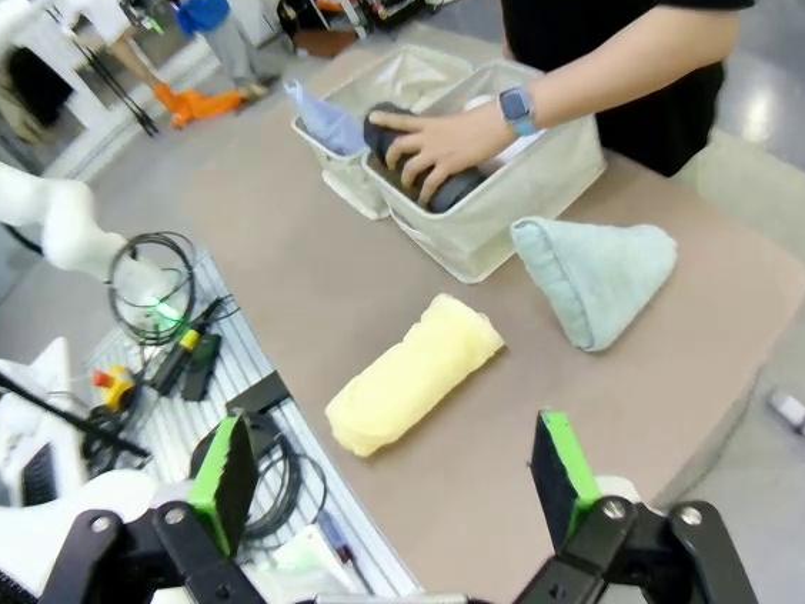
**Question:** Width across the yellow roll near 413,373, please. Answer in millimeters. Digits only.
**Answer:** 87

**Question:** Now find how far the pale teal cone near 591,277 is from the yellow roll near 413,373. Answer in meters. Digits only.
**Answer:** 0.23

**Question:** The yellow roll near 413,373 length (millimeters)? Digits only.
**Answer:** 223

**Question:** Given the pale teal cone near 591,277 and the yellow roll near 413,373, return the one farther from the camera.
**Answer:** yellow roll

